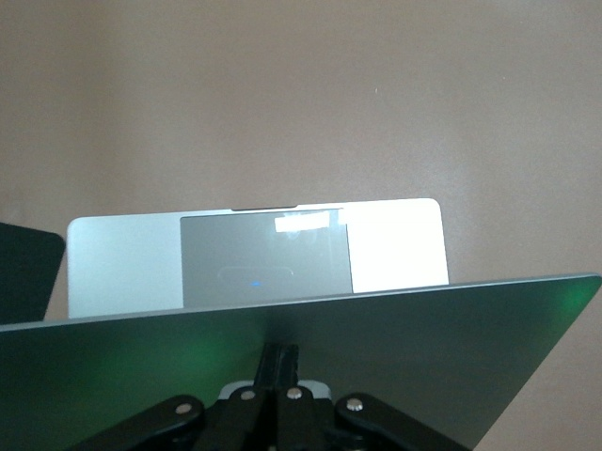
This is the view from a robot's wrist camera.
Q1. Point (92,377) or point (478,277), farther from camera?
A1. Point (478,277)

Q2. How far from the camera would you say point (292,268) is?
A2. 295 millimetres

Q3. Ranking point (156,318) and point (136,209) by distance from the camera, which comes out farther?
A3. Point (136,209)

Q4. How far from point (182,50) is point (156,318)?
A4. 269 millimetres

